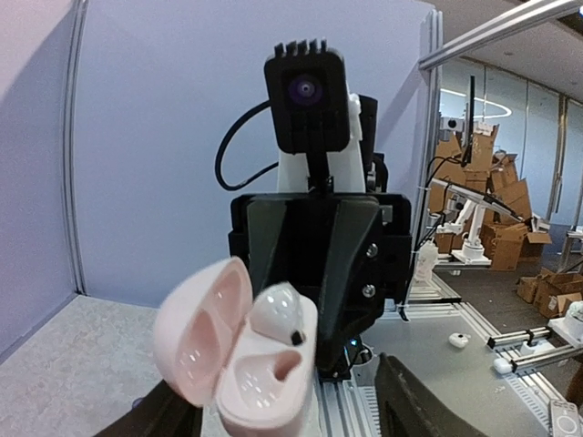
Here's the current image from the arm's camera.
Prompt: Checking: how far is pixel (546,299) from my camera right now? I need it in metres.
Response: 2.231 m

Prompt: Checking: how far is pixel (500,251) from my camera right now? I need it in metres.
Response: 3.262 m

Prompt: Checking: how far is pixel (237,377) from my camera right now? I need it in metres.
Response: 0.064 m

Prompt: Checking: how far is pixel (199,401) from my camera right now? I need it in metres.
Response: 0.060 m

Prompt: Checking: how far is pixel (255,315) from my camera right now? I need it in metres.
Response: 0.077 m

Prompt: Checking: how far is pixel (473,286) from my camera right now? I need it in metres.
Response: 2.883 m

